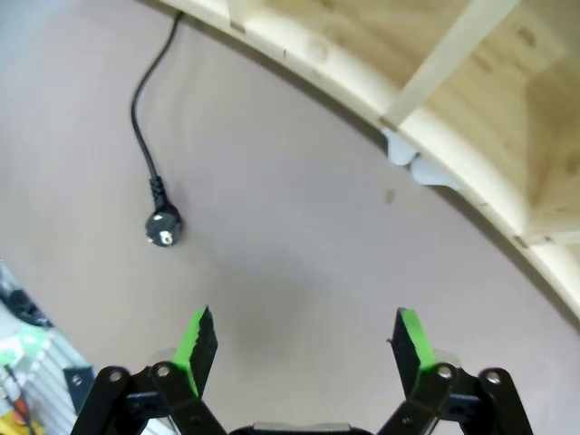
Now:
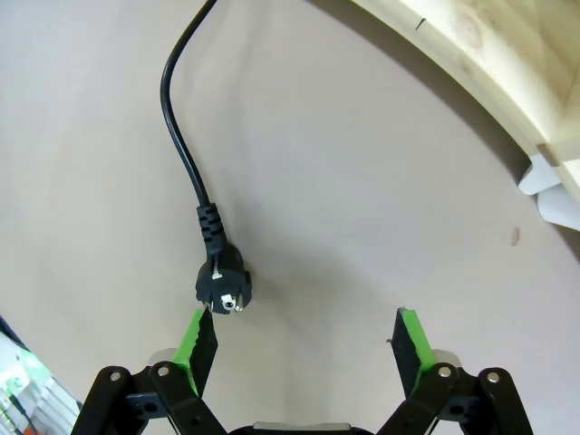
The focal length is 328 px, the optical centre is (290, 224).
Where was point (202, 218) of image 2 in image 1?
[152, 184]
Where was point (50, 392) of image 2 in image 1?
[41, 365]
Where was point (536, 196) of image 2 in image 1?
[408, 165]
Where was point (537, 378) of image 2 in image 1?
[440, 321]
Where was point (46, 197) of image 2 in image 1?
[54, 183]
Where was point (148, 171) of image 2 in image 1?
[123, 163]
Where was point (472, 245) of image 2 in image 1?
[348, 202]
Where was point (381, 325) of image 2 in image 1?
[278, 261]
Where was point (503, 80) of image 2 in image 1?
[342, 79]
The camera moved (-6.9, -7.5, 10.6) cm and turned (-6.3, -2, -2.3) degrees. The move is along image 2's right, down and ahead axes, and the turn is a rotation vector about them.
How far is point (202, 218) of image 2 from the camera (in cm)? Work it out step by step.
In image 1: (152, 184)
Lens distortion: too large to triangulate
Estimated depth ≈ 20.2 cm
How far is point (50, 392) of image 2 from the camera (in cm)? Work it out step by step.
In image 1: (41, 365)
Lens distortion: too large to triangulate
Estimated depth ≈ 36.1 cm
